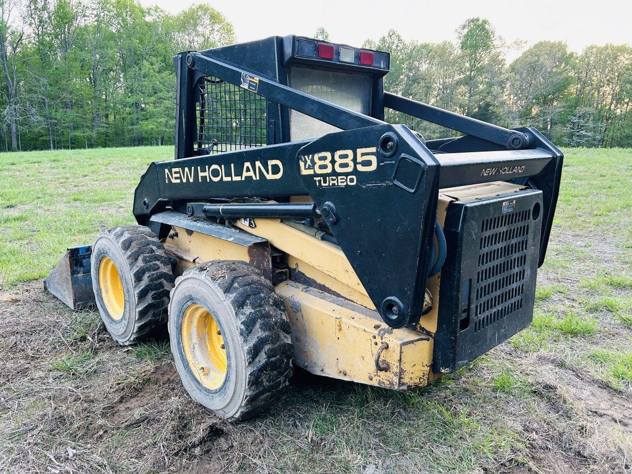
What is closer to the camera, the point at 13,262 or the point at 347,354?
the point at 347,354

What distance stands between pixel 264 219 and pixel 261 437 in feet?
4.04

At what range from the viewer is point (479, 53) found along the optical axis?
40.0 metres

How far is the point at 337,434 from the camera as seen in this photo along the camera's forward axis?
99.7 inches

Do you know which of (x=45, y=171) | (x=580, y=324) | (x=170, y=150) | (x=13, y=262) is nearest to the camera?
(x=580, y=324)

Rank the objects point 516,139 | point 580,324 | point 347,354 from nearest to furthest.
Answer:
1. point 347,354
2. point 516,139
3. point 580,324

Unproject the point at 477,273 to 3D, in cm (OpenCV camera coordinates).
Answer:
(76, 17, 223)

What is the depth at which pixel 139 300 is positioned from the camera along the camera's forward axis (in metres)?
3.33

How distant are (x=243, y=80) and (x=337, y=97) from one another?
72cm

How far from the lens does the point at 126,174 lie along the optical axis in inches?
537

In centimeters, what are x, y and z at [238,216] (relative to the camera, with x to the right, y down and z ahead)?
(-49, -13, 298)

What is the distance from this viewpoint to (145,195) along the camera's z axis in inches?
151

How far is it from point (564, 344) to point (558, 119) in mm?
39059

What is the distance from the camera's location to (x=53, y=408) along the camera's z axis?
2838mm

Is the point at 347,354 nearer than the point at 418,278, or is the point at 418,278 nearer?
the point at 418,278

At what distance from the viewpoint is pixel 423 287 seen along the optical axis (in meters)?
2.03

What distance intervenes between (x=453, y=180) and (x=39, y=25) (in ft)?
152

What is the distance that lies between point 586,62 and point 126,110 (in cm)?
3868

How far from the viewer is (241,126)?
10.3 feet

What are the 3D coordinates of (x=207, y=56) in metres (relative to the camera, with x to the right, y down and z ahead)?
(-0.74, -1.23, 3.24)

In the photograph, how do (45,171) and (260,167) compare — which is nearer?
(260,167)

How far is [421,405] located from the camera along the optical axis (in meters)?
2.77

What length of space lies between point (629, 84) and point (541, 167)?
138ft
